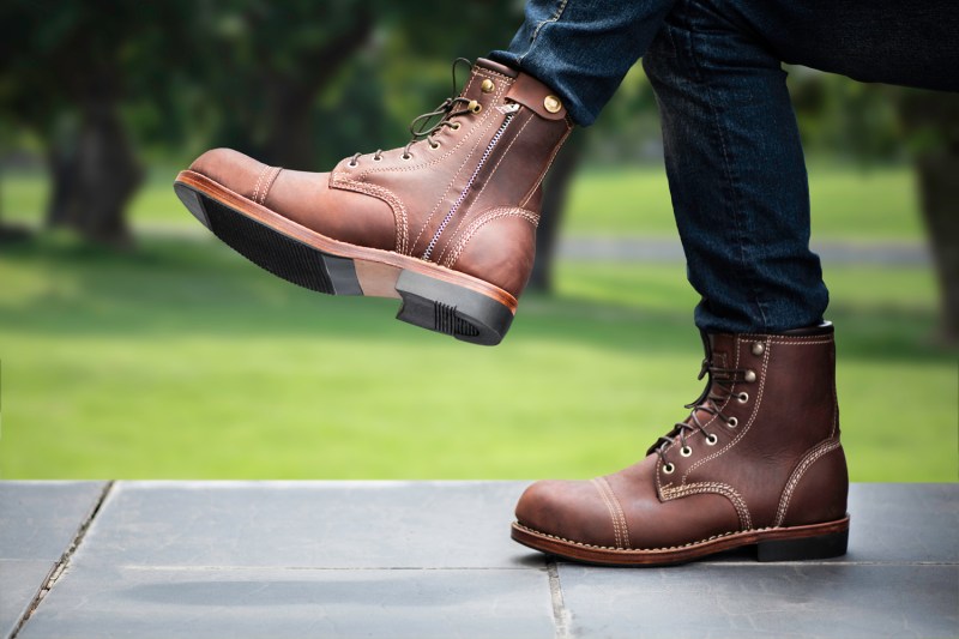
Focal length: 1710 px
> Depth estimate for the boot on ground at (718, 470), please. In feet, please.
5.0 ft
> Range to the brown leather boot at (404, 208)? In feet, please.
4.9 ft
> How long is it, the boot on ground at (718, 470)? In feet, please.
1.0 ft
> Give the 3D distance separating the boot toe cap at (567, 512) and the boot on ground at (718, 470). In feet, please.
0.5 ft
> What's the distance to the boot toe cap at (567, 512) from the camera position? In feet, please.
4.9 ft
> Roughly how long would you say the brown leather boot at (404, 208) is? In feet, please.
0.9 ft
